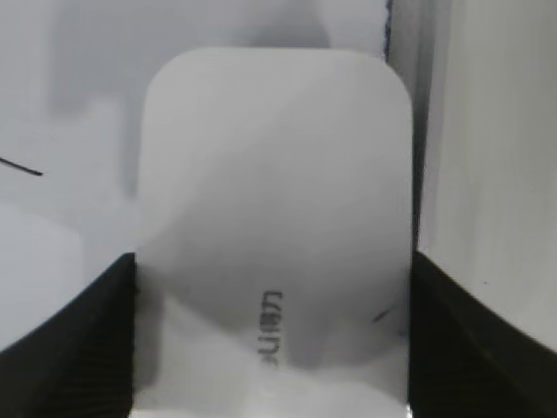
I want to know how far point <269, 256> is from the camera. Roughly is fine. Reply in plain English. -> About 11 cm from the camera.
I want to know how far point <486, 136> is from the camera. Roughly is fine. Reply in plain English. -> About 17 cm from the camera.
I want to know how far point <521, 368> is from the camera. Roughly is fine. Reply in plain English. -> About 7 cm from the camera.
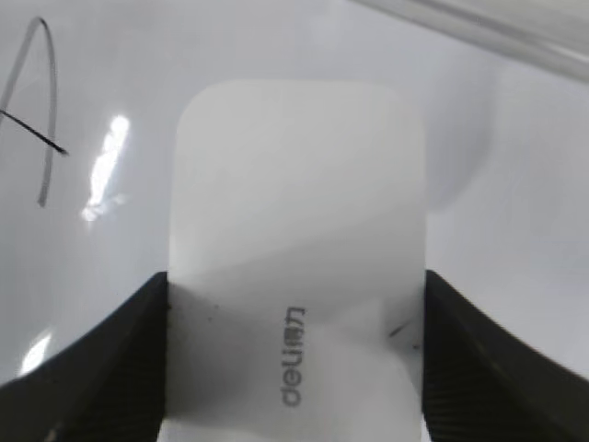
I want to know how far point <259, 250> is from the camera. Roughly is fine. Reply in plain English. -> About 11 cm from the camera.
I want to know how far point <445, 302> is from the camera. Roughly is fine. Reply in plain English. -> About 10 cm from the camera.
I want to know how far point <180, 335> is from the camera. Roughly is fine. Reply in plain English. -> About 11 cm from the camera.
